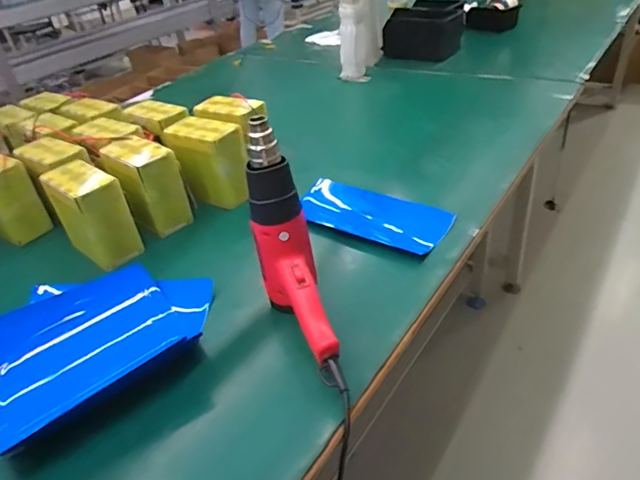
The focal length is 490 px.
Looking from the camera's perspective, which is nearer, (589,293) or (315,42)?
(589,293)

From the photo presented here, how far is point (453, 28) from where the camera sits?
4.759 ft

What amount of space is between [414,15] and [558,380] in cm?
118.6

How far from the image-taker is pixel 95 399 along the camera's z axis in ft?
1.788

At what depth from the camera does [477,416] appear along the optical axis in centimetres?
132.8

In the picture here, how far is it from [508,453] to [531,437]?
0.093 metres

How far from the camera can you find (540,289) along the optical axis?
1672mm

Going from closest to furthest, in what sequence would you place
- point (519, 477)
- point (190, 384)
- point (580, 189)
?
1. point (190, 384)
2. point (519, 477)
3. point (580, 189)

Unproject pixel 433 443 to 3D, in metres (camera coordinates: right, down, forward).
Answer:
(0.290, 0.522, 1.252)

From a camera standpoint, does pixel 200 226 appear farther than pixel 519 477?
No

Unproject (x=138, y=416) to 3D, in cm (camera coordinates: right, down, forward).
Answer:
(-21.1, 20.5, 57.1)

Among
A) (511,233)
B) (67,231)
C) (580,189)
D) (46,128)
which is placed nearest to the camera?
(67,231)

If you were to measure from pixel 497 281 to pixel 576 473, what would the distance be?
2.175ft

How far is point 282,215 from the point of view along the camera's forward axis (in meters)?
0.615

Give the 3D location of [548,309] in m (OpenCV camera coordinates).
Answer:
(0.753, 0.230, 1.615)

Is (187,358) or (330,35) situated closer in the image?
(187,358)

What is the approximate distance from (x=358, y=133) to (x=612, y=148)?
1414 millimetres

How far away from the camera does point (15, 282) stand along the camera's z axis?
860mm

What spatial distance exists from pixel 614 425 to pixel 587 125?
1.878 meters

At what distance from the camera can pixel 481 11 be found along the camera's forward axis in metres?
1.686

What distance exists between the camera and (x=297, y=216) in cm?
62.8

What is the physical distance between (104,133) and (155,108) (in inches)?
4.39

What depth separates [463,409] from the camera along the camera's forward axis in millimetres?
1342
